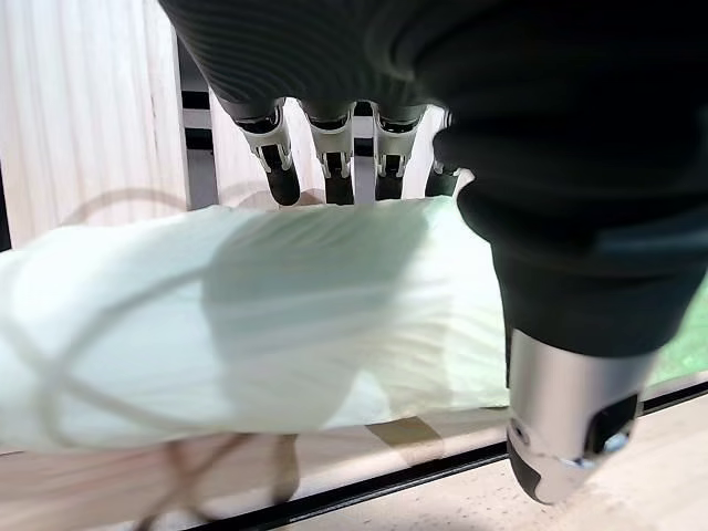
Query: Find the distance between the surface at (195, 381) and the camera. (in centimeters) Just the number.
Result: 8.6
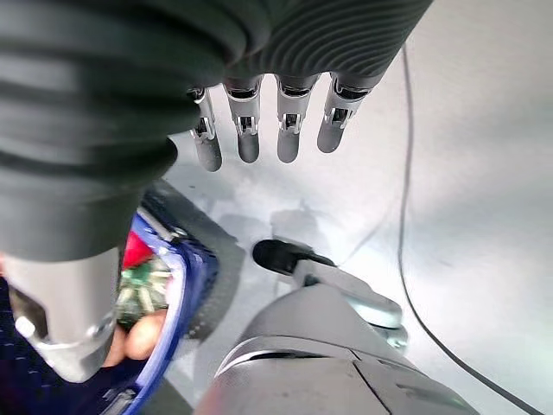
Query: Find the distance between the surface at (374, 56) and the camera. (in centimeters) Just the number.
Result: 8.7
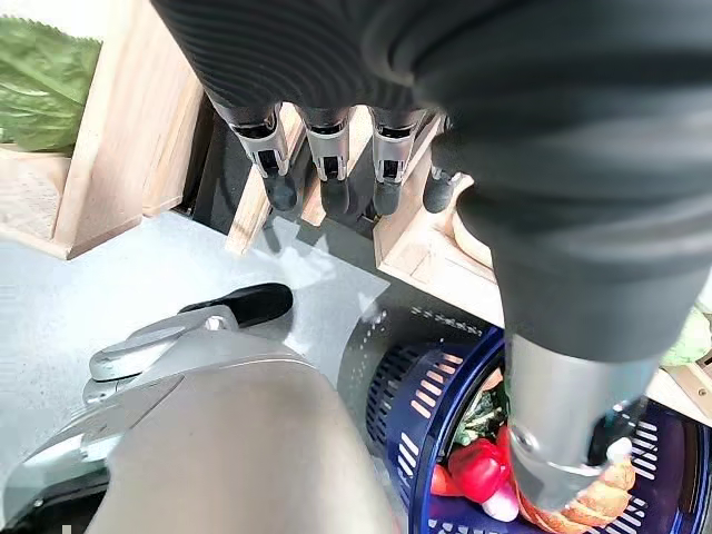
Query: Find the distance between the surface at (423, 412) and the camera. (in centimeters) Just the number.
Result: 39.9
